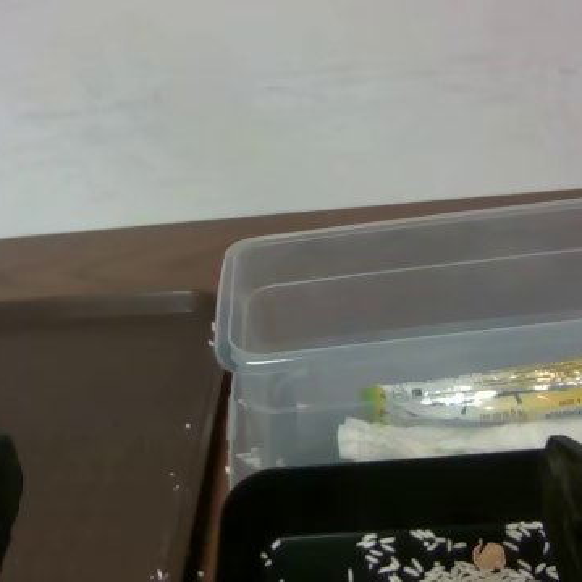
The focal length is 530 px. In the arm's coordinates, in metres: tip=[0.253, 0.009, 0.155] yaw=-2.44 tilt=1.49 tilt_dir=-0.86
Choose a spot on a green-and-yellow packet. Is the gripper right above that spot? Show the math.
Green-and-yellow packet: pixel (511, 388)
Where the gripper would land: below the image
Error right in the image ~ 0.104 m
Error up in the image ~ 0.139 m
Image right, in the arm's axes = (cos(yaw), sin(yaw)) = (cos(-2.44), sin(-2.44)) = (-0.764, -0.645)
Image up, in the arm's axes = (-sin(yaw), cos(yaw)) = (0.645, -0.764)
Move = error right * image right + error up * image up = 0.104 * (-0.764, -0.645) + 0.139 * (0.645, -0.764) = (0.010, -0.173) m
Goal = tip + move = (0.253, 0.009) + (0.010, -0.173) = (0.263, -0.164) m
Distance to move = sqrt(0.010**2 + (-0.173)**2) = 0.173 m
Lined up (within 0.02 m)? 0.173 >= 0.02, so no
